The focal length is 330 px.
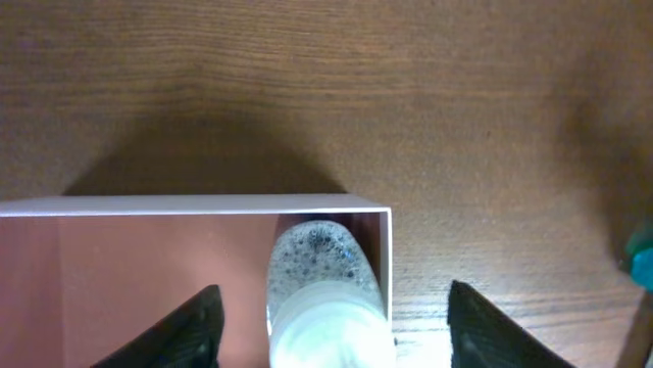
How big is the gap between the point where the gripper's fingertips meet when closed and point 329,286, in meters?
0.019

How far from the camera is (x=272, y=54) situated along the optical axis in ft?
0.732

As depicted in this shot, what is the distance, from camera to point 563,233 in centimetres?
25.3

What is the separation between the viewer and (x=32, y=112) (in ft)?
0.681

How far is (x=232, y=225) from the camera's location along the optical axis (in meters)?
0.223

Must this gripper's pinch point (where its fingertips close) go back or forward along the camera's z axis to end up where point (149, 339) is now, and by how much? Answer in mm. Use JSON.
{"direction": "back", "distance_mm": 31}

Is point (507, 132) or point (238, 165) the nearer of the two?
point (238, 165)

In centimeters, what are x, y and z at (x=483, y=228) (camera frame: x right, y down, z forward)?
(11.9, 3.4, 24.5)

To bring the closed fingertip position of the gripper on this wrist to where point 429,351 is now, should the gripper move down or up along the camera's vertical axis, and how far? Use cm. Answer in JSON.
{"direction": "down", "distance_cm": 9.0}

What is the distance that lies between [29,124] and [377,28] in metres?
0.236

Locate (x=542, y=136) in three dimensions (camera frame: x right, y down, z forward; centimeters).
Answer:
(16.5, -3.5, 24.8)

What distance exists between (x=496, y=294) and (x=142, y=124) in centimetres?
28.0

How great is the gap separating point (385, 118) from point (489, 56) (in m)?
0.091

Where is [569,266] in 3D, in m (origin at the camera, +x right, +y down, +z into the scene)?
(0.192, 0.065, 0.255)

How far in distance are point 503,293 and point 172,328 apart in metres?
0.253

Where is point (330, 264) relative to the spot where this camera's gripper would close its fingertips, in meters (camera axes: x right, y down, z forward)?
(0.003, -0.005, 0.028)

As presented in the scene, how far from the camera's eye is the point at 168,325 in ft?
0.227

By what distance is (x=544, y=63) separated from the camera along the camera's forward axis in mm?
246

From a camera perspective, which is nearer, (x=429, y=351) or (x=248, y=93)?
(x=248, y=93)

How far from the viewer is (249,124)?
0.732ft

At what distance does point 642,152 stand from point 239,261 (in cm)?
31.9

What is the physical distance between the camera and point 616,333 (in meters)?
0.262

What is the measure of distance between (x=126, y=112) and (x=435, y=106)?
0.210 metres

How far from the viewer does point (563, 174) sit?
0.825ft

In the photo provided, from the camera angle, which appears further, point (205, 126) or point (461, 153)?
point (461, 153)
